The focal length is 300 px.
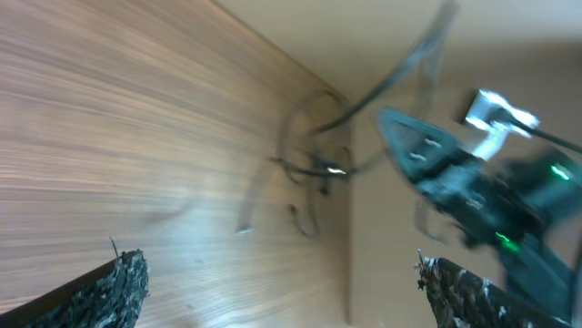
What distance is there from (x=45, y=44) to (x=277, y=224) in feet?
1.725

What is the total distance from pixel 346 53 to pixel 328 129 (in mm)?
249

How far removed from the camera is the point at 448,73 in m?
0.840

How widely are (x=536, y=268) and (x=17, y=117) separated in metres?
0.583

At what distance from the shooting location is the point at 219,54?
585 millimetres

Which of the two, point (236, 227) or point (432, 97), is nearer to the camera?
point (236, 227)

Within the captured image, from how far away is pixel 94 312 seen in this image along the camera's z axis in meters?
0.072

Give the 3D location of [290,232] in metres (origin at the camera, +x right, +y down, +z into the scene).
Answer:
(-0.003, 0.171, 0.744)

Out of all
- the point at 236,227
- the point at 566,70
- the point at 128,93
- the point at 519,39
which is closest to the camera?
the point at 128,93

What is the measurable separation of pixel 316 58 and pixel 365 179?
0.459m

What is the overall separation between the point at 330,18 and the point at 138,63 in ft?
1.291

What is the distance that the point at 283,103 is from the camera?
74.9 cm

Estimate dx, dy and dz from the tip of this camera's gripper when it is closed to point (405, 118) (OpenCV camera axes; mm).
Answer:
(126, -84, 230)

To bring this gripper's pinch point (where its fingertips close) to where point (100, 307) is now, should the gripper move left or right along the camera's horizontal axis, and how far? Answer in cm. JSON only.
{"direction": "left", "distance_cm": 4.7}

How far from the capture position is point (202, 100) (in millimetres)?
547

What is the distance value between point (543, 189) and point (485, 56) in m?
0.587

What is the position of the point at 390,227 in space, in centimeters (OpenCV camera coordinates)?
(32.4, 20.5, 96.5)

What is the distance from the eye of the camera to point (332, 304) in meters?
0.899

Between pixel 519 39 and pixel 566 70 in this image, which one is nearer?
pixel 519 39

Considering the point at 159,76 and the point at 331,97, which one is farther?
the point at 331,97

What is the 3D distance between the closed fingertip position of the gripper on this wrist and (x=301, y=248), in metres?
0.712

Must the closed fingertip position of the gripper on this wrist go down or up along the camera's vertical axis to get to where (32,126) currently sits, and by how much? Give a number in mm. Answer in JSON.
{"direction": "up", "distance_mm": 79}

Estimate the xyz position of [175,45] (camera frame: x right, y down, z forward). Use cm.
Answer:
(-20.0, -20.6, 50.7)

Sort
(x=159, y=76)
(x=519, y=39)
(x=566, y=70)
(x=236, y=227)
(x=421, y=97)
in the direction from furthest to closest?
(x=421, y=97), (x=566, y=70), (x=519, y=39), (x=236, y=227), (x=159, y=76)

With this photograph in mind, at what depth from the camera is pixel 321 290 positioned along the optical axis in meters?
0.853

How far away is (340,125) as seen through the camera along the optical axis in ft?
3.286

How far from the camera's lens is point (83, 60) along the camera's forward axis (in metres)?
0.391
